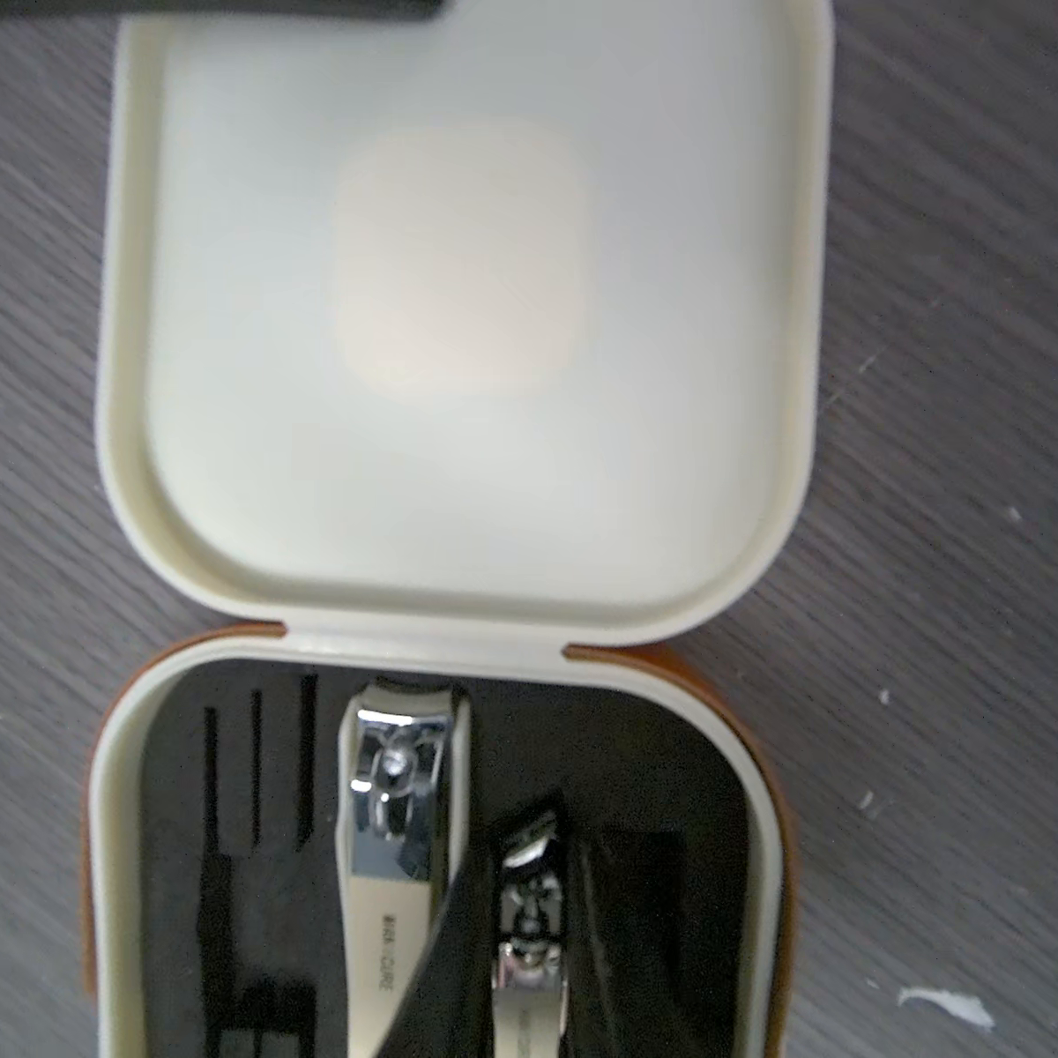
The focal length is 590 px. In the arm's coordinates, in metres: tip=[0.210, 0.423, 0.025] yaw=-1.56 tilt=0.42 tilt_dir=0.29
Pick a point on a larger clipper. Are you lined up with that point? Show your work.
Larger clipper: at (391, 825)
Going straight down, the gripper lands at: (558, 869)
Offset right in the picture ≈ -0.025 m
Offset up in the picture ≈ 0.008 m
Picture right, in the arm's axes = (cos(yaw), sin(yaw)) = (cos(-1.56), sin(-1.56)) = (0.011, -1.000)
Picture up, in the arm's axes = (-sin(yaw), cos(yaw)) = (1.000, 0.011)
Move = offset right × picture right + offset up × picture up = -0.025 × (0.011, -1.000) + 0.008 × (1.000, 0.011) = (0.008, 0.025) m
New position = tip + move = (0.210, 0.423) + (0.008, 0.025) = (0.218, 0.448) m
Length of the move = √(0.008² + 0.025²) = 0.026 m
Lined up (within 0.02 m)? 0.026 ≥ 0.02, so no
